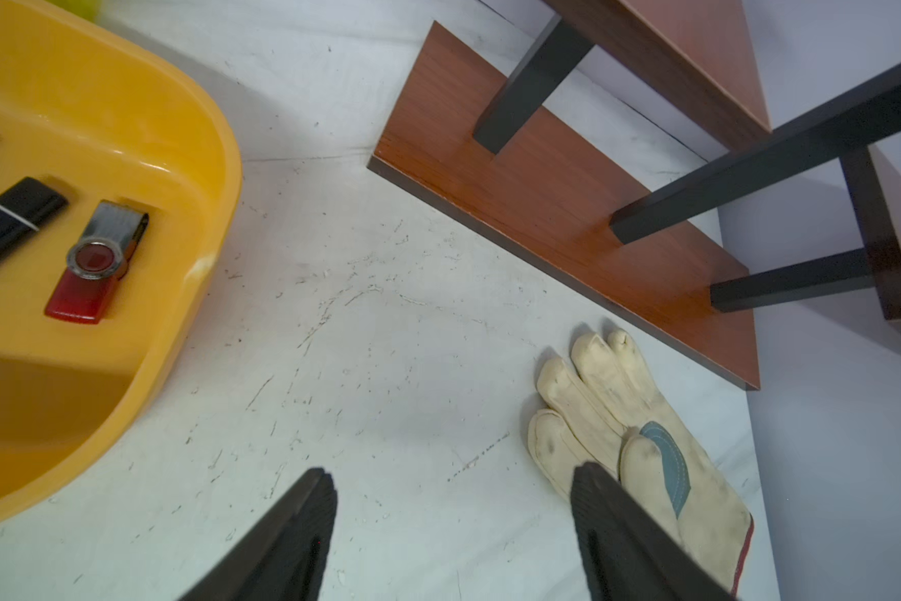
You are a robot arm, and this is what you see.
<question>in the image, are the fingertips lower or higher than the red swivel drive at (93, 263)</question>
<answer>Lower</answer>
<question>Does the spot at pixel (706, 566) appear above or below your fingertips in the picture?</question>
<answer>Below</answer>
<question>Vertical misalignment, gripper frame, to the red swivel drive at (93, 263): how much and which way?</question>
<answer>1.1 inches up</answer>
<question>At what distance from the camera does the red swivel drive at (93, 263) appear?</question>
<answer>6.2 inches</answer>
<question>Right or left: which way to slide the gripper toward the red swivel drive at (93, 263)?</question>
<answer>Left</answer>
